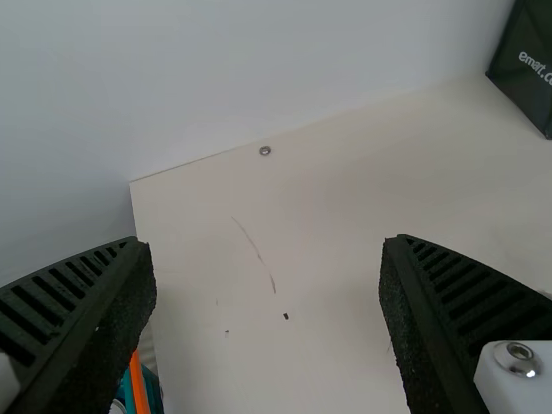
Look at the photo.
**Question:** how far past the surface at <0, 55> is the surface at <469, 248>, depth-wise
A: 2.9 centimetres
B: 0.6 centimetres
C: 6.2 centimetres
D: 1.4 centimetres
**Answer:** C: 6.2 centimetres

**Question:** how far past the surface at <240, 4> is the surface at <261, 71>, depth-wise
A: 9.1 centimetres
B: 6.3 centimetres
C: 3.0 centimetres
D: 4.3 centimetres
**Answer:** B: 6.3 centimetres

**Question:** how far past the surface at <47, 2> is the surface at <234, 162>, depth-wise
A: 9.7 centimetres
B: 17.6 centimetres
**Answer:** B: 17.6 centimetres

**Question:** From the surface at <234, 162>, how far is the surface at <240, 4>?
A: 18.2 centimetres
B: 77.8 centimetres
C: 8.8 centimetres
D: 37.7 centimetres
**Answer:** A: 18.2 centimetres

**Question:** Measure the straight-line distance from the surface at <261, 71> to the surface at <47, 2>.
A: 27.2 centimetres
B: 19.2 centimetres
**Answer:** B: 19.2 centimetres

